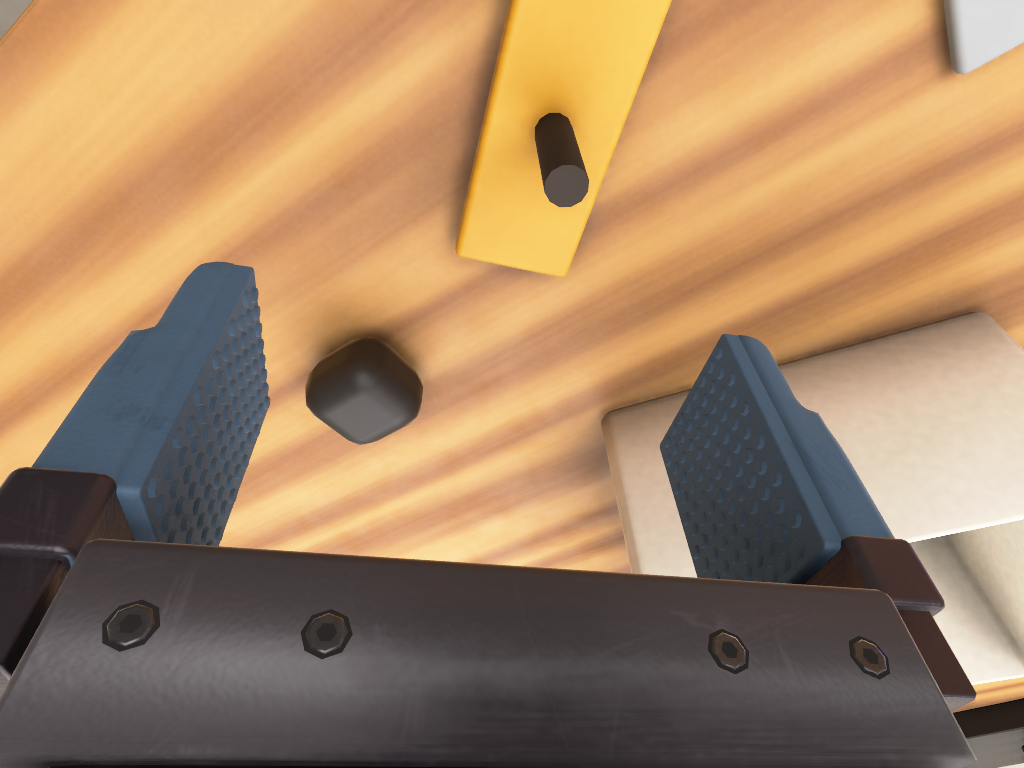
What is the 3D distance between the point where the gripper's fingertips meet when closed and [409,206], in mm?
137

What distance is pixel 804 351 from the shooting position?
1.013 ft

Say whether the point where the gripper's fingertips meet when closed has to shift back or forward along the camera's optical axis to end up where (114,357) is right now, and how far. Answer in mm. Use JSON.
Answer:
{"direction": "back", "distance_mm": 44}

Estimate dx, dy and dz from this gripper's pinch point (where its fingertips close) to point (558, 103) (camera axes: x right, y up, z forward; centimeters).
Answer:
(2.2, 9.5, 7.6)

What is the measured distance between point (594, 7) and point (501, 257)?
0.314 ft

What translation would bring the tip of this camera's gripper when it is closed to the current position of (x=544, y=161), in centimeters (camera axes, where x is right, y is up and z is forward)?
(1.6, 6.8, 5.7)

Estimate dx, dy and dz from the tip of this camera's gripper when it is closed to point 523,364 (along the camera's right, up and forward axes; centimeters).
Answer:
(1.1, 0.7, 17.6)

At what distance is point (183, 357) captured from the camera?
90 millimetres

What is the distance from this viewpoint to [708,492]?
12.4cm

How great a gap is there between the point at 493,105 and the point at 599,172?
0.047 m

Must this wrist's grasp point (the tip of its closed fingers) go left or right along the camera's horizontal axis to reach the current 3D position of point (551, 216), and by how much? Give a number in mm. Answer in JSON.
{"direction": "right", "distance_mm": 21}

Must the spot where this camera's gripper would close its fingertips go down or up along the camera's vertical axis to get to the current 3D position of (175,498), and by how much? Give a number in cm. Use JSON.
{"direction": "down", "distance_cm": 2.0}

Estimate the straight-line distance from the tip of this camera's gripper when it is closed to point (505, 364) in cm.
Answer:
17.5

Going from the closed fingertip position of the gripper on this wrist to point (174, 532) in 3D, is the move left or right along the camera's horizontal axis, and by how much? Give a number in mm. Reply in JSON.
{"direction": "left", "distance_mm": 43}

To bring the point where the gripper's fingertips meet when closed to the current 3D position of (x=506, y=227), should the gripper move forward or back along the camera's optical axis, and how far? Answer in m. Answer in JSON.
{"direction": "forward", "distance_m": 0.109}

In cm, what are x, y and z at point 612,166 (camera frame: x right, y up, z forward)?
(4.0, 8.7, 23.5)

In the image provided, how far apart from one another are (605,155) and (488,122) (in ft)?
0.148

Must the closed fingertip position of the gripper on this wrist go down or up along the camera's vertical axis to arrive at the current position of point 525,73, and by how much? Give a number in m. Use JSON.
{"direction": "up", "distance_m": 0.102}

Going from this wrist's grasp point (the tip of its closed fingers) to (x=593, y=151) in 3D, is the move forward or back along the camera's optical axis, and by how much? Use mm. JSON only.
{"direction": "forward", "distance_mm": 89}

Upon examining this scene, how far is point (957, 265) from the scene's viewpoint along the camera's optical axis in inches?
10.85
